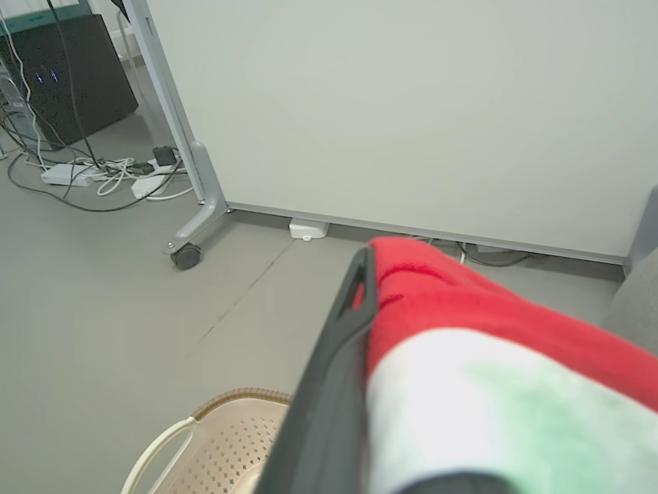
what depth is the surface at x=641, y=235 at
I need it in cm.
59.9 centimetres or so.

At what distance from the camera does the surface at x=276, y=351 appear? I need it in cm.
Depth: 71.9 centimetres.

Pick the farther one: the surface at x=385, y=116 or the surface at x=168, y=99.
The more distant is the surface at x=168, y=99.

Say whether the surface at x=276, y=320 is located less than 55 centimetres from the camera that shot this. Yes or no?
No

